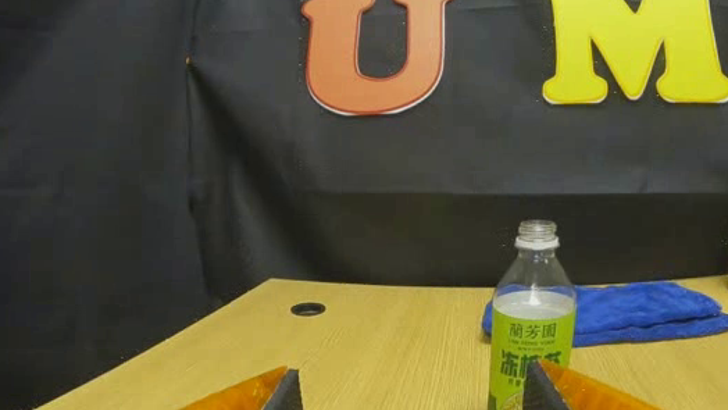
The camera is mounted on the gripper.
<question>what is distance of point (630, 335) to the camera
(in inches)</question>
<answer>17.5</answer>
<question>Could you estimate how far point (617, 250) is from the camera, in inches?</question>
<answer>25.7</answer>
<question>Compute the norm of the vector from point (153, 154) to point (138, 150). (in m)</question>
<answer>0.037</answer>
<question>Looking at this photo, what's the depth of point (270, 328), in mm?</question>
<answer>591</answer>
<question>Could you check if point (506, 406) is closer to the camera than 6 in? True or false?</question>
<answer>False</answer>
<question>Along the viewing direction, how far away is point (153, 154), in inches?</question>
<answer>32.6</answer>
